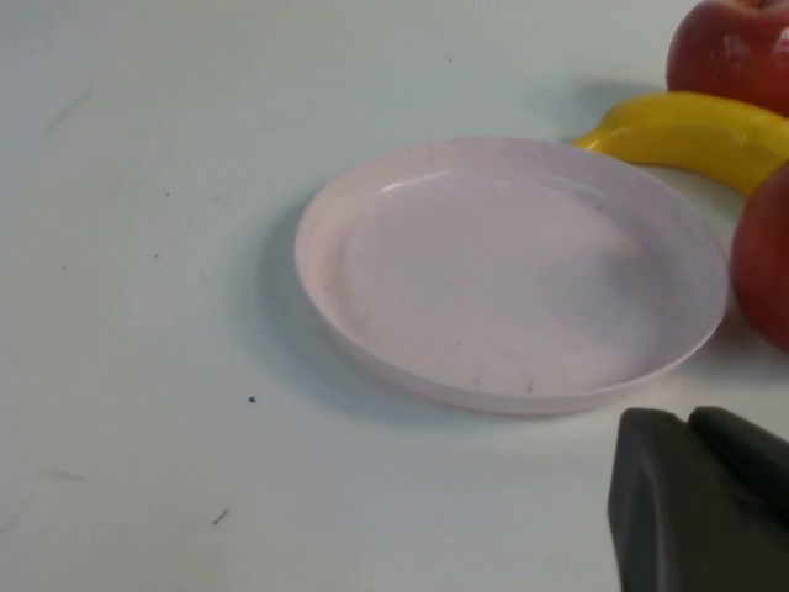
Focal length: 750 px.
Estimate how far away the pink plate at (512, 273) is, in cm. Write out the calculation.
Physical size ≈ 18.0 cm
Opposite edges: (293, 252), (727, 298)
Size in the image = √((727 - 293)² + (298 - 252)²) = 436 px
Depth = focal length · physical size / size in the image = 750 · 18.0 / 436 = 31.0 cm
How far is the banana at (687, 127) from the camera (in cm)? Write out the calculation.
Physical size ≈ 3.8 cm
Opposite edges: (676, 168), (696, 94)
Size in the image = √((696 - 676)² + (168 - 94)²) = 77 px
Depth = focal length · physical size / size in the image = 750 · 3.8 / 77 = 37.0 cm
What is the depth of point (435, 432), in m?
0.27
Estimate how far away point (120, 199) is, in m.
0.38
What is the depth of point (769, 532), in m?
0.08
